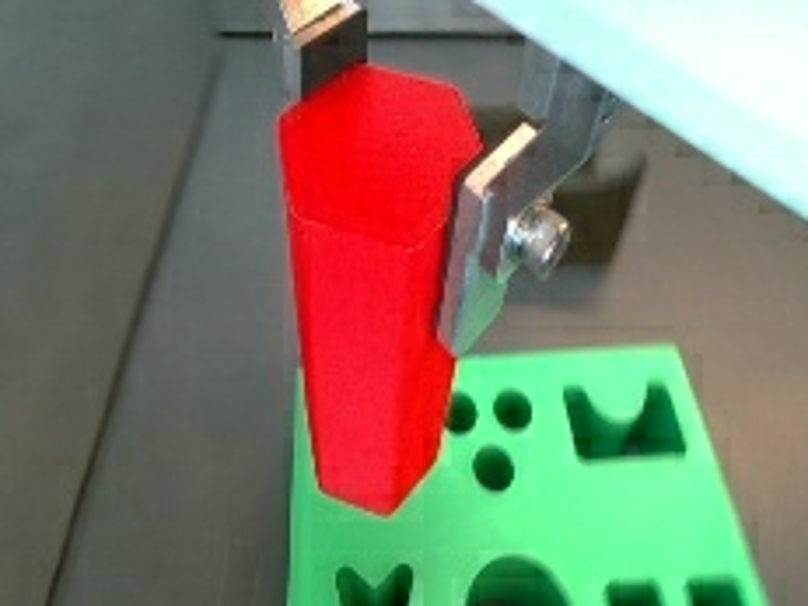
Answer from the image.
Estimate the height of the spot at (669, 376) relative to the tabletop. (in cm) 4.8 centimeters
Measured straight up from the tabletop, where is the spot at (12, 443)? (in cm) 4.5 centimeters
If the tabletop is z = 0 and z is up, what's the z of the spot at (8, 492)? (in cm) 3.8 centimeters
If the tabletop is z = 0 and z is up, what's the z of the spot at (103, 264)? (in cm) 3.1 centimeters
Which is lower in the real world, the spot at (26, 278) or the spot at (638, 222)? the spot at (638, 222)
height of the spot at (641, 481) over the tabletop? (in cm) 4.8 centimeters
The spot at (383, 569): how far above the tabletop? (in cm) 4.9 centimeters
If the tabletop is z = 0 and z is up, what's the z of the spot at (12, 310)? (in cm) 6.6 centimeters
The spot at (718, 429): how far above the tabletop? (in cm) 0.0 centimeters
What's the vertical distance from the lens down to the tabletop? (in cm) 31.4 centimeters
